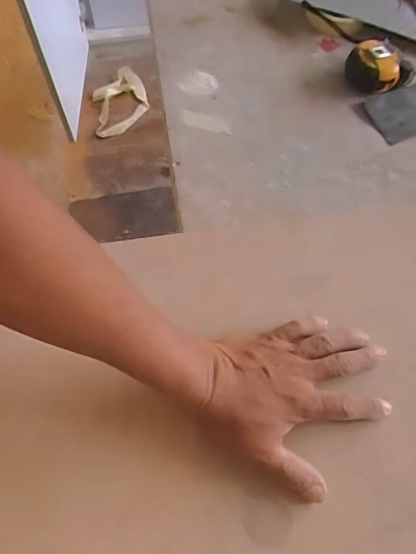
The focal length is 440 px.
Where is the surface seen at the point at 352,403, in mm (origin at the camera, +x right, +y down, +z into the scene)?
(128, 112, 397)

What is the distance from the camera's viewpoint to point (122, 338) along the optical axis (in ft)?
1.042

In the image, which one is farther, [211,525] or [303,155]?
[303,155]

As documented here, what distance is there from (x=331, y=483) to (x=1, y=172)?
362mm

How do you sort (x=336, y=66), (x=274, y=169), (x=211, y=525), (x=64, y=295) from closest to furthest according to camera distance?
(x=64, y=295) → (x=211, y=525) → (x=274, y=169) → (x=336, y=66)

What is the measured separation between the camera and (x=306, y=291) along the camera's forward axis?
460mm

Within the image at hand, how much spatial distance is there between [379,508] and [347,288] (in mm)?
201

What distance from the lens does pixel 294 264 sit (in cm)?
47.2

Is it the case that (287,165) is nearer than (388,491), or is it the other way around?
(388,491)

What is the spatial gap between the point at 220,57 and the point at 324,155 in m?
0.218

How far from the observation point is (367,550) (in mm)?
378

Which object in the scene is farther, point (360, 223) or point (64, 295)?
point (360, 223)

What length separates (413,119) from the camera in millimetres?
590

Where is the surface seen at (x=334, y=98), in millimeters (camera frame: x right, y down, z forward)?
(174, -247, 601)

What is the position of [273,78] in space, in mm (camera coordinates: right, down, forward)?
(92, -281, 617)

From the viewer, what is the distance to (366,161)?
56.2 cm

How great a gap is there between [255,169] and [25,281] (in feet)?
1.226

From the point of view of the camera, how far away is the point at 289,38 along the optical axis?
0.653m

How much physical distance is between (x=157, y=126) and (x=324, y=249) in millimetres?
1247

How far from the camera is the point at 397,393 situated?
0.428 m

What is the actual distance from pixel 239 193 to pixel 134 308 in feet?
0.883

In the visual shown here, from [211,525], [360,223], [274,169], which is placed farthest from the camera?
[274,169]

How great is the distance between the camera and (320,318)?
1.482ft
